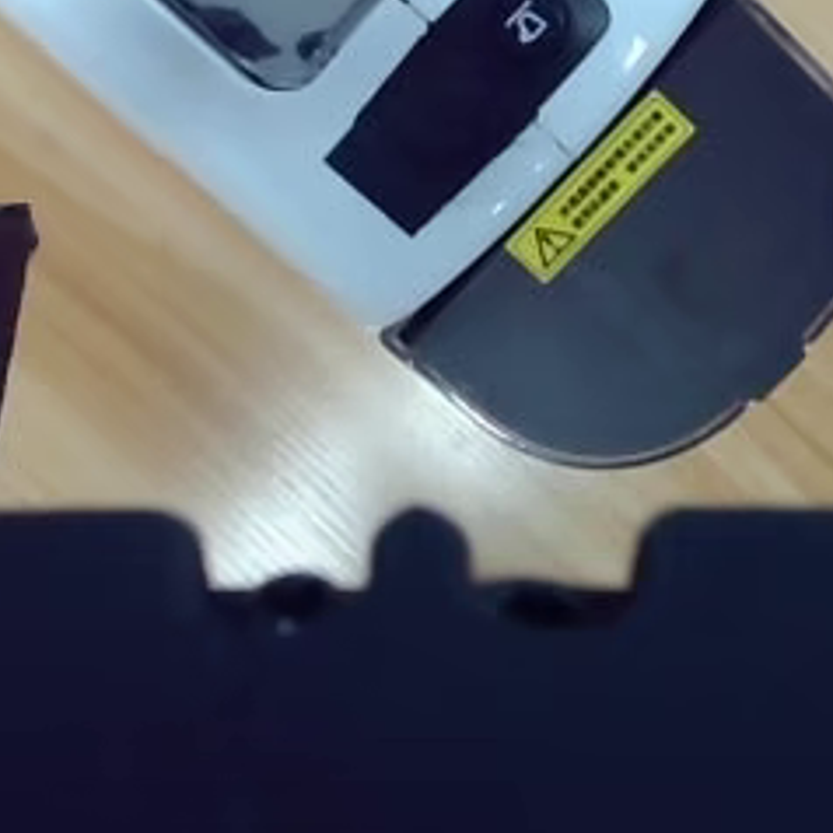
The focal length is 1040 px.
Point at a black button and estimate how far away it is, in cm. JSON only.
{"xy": [491, 61], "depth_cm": 16.0}
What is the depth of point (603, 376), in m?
0.224
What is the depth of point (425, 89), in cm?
16.2
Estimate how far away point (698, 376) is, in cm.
22.4
